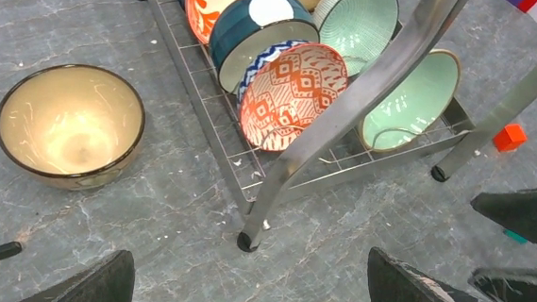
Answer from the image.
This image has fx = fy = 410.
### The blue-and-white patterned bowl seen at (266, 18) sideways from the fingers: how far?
15 millimetres to the right

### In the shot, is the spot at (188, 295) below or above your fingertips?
below

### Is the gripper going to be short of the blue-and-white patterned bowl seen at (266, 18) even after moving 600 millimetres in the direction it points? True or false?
false

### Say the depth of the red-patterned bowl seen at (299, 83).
434 millimetres

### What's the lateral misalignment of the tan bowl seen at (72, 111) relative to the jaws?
183 millimetres to the left

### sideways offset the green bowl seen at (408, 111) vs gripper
175 millimetres to the right

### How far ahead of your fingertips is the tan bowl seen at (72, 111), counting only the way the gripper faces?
262 millimetres

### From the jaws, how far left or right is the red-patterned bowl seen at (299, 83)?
52 millimetres to the right

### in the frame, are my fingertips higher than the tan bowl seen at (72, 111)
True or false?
false

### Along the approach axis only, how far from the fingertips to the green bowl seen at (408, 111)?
289 millimetres

